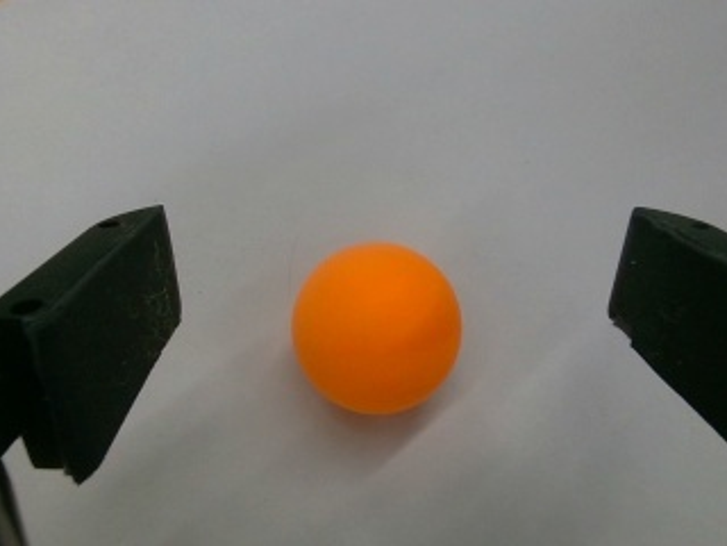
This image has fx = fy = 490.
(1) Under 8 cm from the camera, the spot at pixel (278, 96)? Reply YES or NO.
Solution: NO
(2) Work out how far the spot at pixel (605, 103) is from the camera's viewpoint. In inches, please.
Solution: Its depth is about 7.4 in.
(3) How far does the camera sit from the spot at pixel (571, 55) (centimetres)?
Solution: Depth: 19.9 cm.
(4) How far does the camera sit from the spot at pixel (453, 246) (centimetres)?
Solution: It's roughly 15.2 cm from the lens.
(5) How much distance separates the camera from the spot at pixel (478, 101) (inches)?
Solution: Its depth is about 7.2 in.
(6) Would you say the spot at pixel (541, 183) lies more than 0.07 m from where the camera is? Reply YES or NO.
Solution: YES
